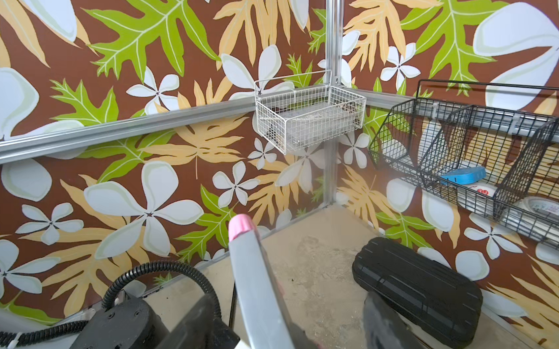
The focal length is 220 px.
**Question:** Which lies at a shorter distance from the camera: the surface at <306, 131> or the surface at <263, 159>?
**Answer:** The surface at <306, 131> is nearer.

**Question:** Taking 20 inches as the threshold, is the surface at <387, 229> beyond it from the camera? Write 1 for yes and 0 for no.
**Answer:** 1

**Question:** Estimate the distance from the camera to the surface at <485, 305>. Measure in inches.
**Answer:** The depth is 19.7 inches.

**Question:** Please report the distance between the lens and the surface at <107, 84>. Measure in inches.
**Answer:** 17.8 inches or so.

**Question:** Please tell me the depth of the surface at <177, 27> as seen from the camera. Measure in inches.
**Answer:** Somewhere near 18.8 inches.

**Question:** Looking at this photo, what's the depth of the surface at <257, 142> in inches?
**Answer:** Somewhere near 26.3 inches.

